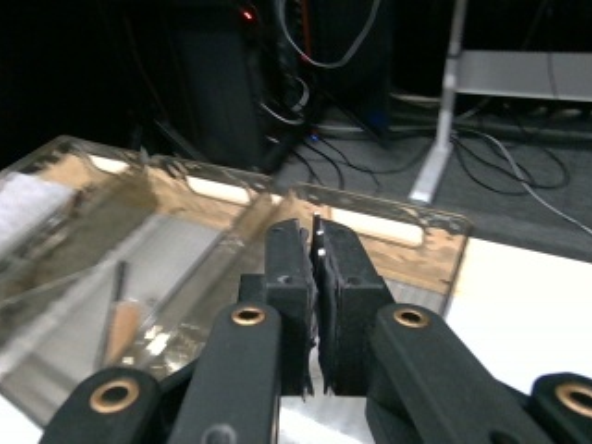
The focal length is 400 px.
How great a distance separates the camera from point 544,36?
1.48m

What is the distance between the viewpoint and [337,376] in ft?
0.26

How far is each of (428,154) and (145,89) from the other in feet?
3.63

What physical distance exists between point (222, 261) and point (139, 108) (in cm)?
128.5

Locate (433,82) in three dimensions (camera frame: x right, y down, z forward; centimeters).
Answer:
(60.3, -61.6, 181.7)

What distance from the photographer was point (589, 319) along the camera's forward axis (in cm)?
33.7

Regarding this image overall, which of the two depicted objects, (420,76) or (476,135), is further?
(420,76)

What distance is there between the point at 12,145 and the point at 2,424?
939 millimetres

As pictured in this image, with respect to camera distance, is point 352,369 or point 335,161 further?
point 335,161

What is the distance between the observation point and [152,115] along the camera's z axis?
149.2cm

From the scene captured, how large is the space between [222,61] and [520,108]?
122.2 centimetres

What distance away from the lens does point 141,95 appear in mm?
1424

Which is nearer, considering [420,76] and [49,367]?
[49,367]

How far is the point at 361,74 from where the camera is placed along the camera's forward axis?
1.50 meters

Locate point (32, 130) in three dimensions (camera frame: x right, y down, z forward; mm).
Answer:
(-728, -253, 1053)

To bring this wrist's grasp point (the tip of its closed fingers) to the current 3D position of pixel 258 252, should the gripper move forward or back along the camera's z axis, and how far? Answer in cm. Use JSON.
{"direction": "forward", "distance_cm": 22.9}

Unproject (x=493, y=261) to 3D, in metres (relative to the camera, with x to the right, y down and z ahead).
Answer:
(0.183, 0.037, 0.390)

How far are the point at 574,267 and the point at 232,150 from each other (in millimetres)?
1339

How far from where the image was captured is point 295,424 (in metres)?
0.28

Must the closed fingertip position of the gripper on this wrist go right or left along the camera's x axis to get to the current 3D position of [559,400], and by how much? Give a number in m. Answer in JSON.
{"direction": "right", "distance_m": 0.035}

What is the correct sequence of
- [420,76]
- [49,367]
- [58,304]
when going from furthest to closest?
1. [420,76]
2. [58,304]
3. [49,367]

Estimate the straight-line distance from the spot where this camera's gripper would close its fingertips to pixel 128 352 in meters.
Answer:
0.20

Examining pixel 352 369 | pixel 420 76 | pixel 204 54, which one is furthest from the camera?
pixel 420 76

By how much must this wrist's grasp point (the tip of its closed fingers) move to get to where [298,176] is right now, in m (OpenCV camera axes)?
(0.008, -0.189, 1.512)

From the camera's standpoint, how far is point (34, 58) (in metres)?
1.05

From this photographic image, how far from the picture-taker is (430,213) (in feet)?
1.06

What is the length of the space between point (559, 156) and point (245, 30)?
47.41 inches
